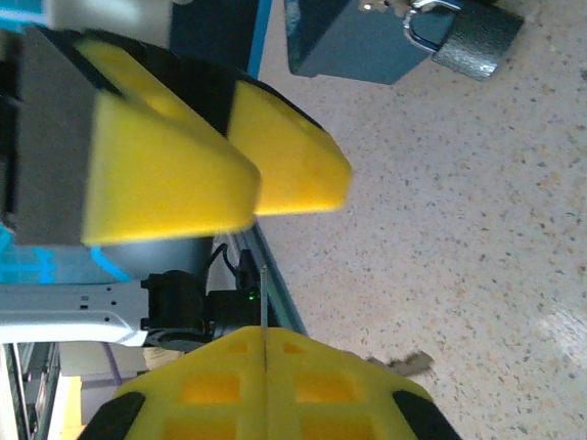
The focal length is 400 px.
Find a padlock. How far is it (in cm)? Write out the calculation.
Position in the image: (481, 33)
Opposite edges: (410, 10), (505, 51)
Size in the image = √((505 - 410)² + (51 - 10)²) = 103 px
Physical size ≈ 4.8 cm
Depth = focal length · physical size / size in the image = 400 · 4.8 / 103 = 18.6 cm
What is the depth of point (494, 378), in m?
0.192
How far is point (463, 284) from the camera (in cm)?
21.3
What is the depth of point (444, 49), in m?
0.195
